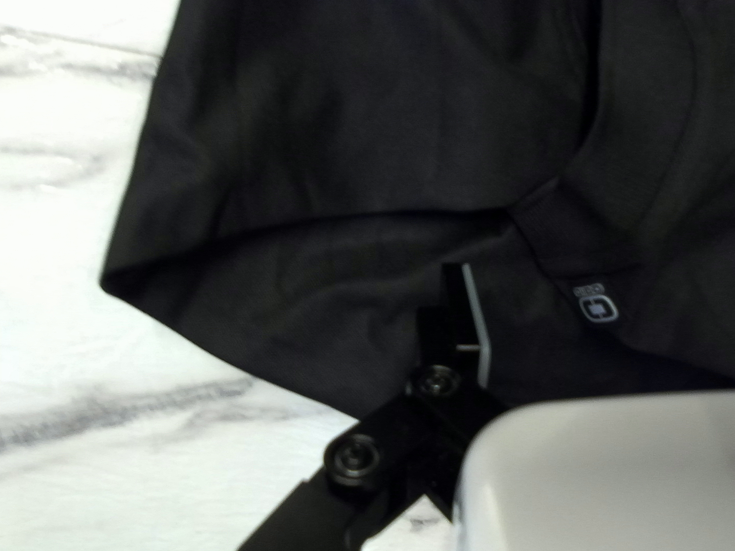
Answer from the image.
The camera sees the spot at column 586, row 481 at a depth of 6.5 centimeters.
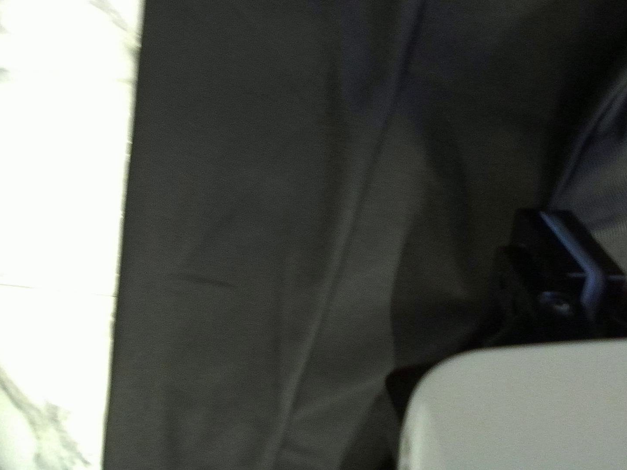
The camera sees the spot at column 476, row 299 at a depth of 22.0 centimeters.
